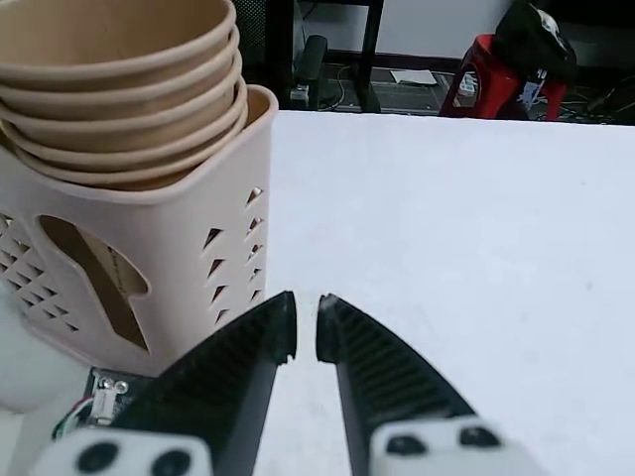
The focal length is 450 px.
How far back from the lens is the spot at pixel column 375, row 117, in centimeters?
44.4 centimeters
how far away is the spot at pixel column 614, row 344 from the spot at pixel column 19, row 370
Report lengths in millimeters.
357 millimeters
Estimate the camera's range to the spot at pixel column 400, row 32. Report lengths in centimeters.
173.3 centimeters
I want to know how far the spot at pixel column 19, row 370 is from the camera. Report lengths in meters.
0.253 meters
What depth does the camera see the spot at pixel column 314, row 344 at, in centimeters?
27.4 centimeters
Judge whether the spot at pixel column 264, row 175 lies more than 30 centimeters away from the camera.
no
